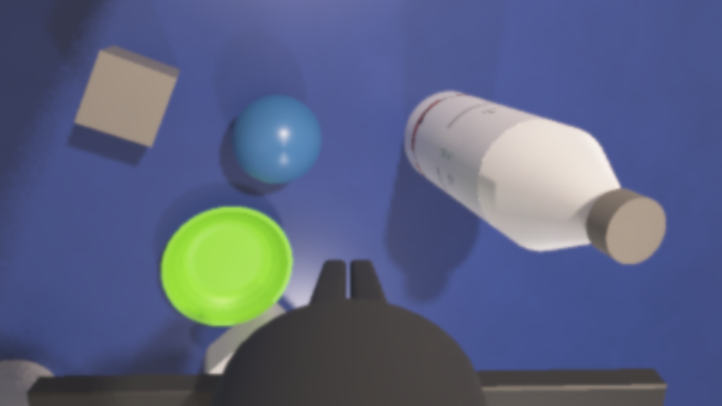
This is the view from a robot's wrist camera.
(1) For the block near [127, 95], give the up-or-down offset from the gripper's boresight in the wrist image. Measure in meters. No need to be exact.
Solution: up: 0.03 m
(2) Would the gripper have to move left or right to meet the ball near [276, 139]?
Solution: left
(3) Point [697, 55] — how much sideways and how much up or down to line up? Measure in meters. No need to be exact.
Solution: right: 0.29 m, up: 0.03 m
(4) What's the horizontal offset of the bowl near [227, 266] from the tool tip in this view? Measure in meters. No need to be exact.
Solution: left: 0.08 m
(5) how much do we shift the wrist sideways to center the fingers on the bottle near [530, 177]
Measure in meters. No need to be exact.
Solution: right: 0.09 m
